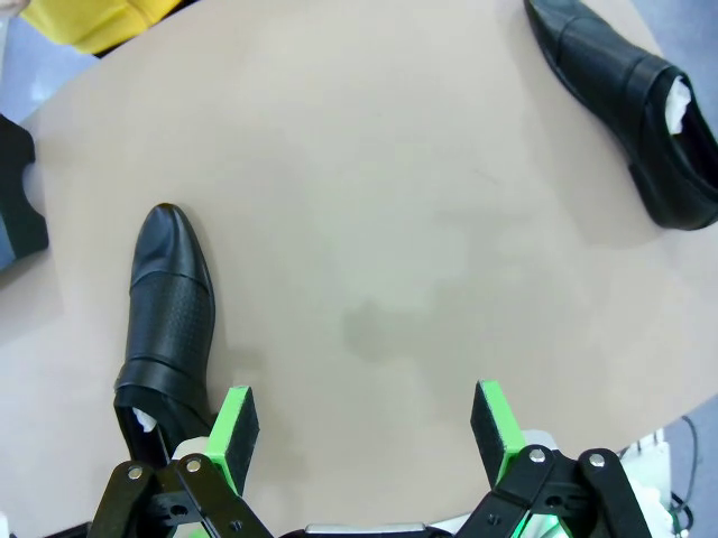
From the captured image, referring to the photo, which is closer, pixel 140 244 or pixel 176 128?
pixel 140 244

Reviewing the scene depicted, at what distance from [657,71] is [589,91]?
2.90 inches

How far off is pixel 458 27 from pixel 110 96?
37.8 centimetres

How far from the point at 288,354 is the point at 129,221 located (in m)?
0.212

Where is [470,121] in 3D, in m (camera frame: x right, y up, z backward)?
(0.098, 0.137, -0.330)

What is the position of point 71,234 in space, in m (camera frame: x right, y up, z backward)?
(-0.322, 0.049, -0.375)

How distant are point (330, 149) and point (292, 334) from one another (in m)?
0.165

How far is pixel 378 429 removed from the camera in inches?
13.55

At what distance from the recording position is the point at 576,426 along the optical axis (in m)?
0.325

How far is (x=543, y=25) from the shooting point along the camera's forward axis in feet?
0.968

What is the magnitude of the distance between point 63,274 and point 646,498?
78.4 centimetres

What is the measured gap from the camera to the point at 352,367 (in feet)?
1.133

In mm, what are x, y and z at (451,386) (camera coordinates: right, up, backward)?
(80, -93, -337)

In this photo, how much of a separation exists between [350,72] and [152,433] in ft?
1.201

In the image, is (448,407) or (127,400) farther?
(448,407)

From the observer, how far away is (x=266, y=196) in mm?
350

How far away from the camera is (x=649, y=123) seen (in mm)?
241

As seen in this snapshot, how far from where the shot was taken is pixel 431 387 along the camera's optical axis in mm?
339

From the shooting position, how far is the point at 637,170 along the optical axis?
297 mm

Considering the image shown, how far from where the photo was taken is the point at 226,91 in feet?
1.156

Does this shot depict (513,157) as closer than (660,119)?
No

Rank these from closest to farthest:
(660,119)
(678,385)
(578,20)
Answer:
1. (660,119)
2. (578,20)
3. (678,385)

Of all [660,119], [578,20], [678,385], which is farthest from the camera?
[678,385]
